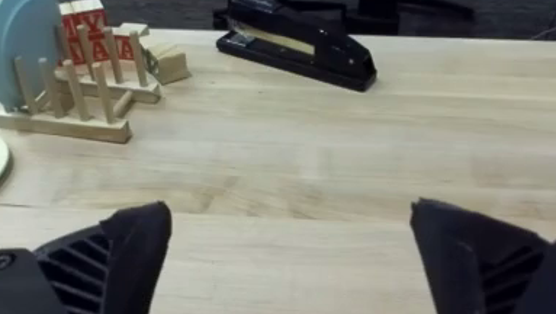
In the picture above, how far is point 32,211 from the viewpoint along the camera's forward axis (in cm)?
40.9

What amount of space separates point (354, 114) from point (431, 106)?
78 millimetres

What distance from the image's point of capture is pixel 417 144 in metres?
0.47

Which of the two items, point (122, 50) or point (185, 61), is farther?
point (122, 50)

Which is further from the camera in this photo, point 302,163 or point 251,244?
point 302,163

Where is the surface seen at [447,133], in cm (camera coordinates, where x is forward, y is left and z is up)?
(48.2, -15.5, 2.2)

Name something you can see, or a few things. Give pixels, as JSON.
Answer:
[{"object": "rack", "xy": [76, 106]}]

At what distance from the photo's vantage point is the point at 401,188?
16.70 inches

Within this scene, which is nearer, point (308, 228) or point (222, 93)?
point (308, 228)

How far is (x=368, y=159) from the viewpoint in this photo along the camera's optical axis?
0.45 m

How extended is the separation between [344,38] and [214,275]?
0.29m

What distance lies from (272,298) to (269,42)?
0.33m

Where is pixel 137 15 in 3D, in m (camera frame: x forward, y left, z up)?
(2.753, 0.718, 0.723)

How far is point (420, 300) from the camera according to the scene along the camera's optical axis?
34.0cm

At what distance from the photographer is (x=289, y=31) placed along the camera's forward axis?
1.829 feet

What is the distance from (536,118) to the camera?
49.9 cm

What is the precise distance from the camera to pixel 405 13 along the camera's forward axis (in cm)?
264.2

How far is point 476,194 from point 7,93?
1.312 feet
